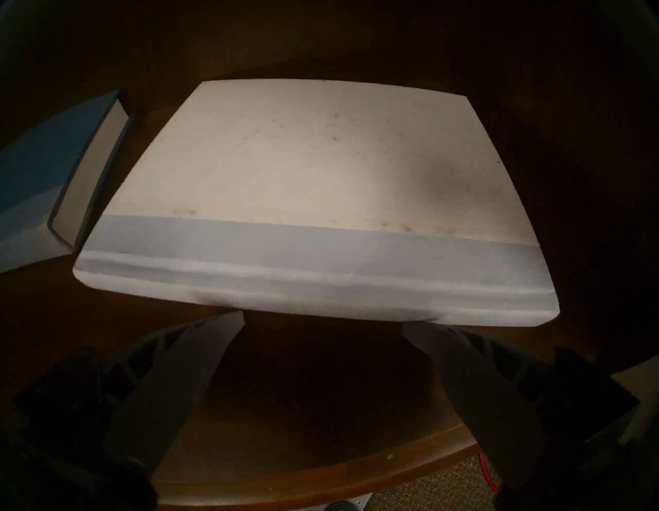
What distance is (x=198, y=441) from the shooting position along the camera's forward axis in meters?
0.089

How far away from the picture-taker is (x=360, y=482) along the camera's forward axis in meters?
0.090

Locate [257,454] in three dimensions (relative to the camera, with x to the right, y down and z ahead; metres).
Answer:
(-0.027, 0.079, 0.088)

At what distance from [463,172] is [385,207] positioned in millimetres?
57

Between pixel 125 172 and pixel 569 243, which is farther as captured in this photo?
pixel 125 172

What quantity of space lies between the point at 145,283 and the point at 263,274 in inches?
2.07

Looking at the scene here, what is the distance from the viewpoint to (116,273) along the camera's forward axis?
9.9 centimetres

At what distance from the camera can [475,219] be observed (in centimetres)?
11.5

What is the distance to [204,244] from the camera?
10.5 centimetres

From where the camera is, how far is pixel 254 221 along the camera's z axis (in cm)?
11.2

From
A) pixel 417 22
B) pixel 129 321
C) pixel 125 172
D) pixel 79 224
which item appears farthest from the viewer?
pixel 417 22

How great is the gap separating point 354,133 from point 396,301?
0.106m

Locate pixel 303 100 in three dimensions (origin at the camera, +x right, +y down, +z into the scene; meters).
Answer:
(-0.015, -0.109, 0.170)

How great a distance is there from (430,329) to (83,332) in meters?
0.169

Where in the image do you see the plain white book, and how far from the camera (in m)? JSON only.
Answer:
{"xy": [321, 161], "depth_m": 0.134}

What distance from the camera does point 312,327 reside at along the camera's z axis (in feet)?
0.377

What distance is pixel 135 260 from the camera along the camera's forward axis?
101 mm

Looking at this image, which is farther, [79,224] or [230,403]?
[79,224]
